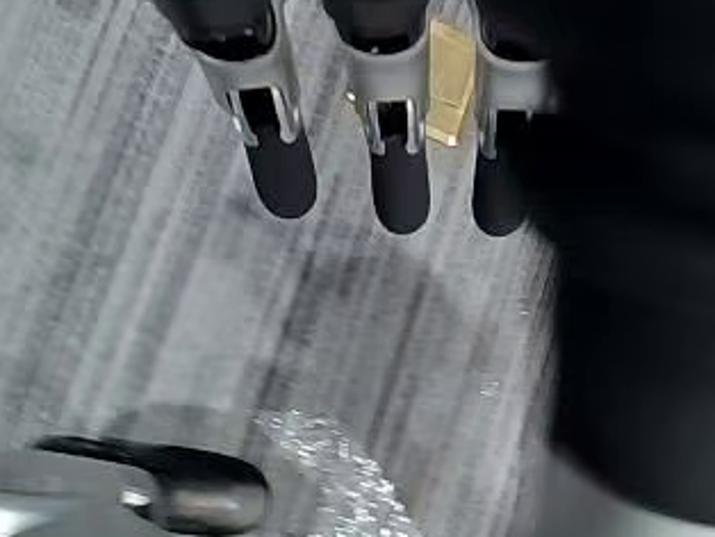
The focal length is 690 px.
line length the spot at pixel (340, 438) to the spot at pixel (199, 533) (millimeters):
139
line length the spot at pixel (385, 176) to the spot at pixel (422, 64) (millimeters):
34
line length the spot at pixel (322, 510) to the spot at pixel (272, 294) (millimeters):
197
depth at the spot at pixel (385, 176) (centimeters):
19
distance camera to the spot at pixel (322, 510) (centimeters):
60
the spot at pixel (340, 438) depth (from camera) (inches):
24
